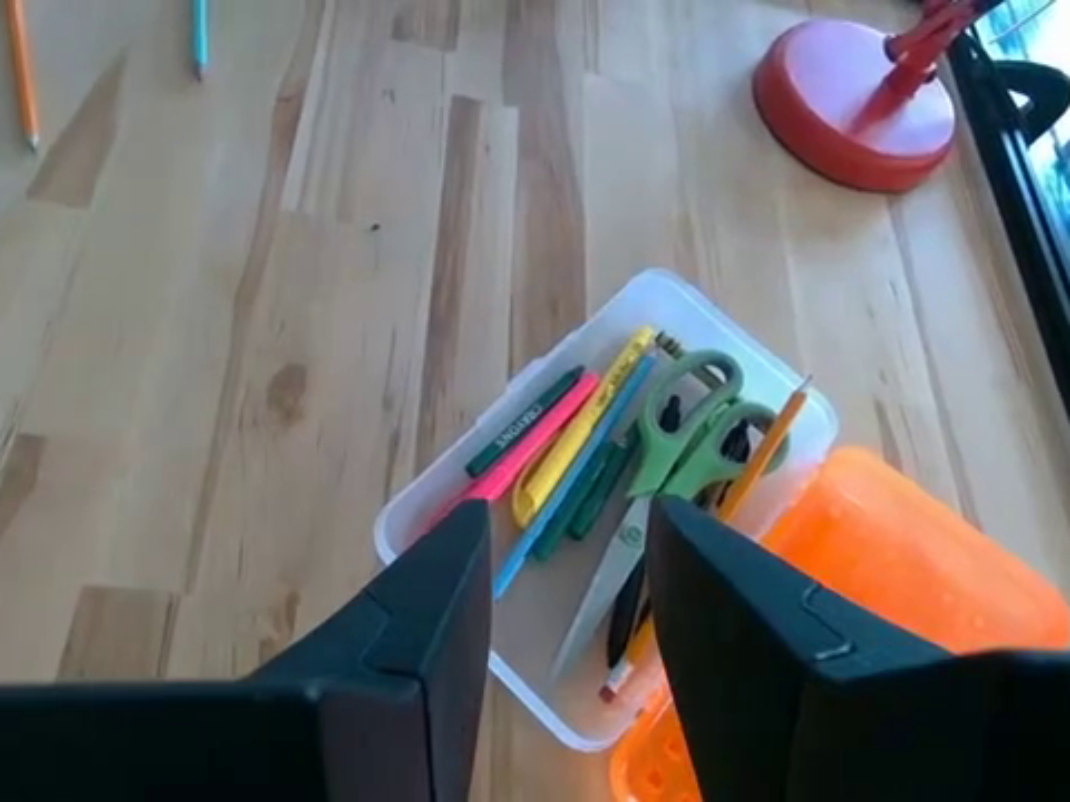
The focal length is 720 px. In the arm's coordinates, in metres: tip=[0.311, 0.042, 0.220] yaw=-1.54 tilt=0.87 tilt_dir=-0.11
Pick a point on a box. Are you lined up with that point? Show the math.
Box: at (567, 546)
Going straight down, the gripper lands at: (434, 696)
Error right in the image ≈ 0.059 m
Error up in the image ≈ 0.068 m
Image right, in the arm's axes = (cos(yaw), sin(yaw)) = (cos(-1.54), sin(-1.54)) = (0.031, -1.000)
Image up, in the arm's axes = (-sin(yaw), cos(yaw)) = (1.000, 0.031)
Move = error right * image right + error up * image up = 0.059 * (0.031, -1.000) + 0.068 * (1.000, 0.031) = (0.070, -0.057) m
New position = tip + move = (0.311, 0.042) + (0.070, -0.057) = (0.381, -0.015) m
Length of the move = sqrt(0.070^2 + (-0.057)^2) = 0.090 m
Lined up (within 0.02 m)? 0.090 >= 0.02, so no
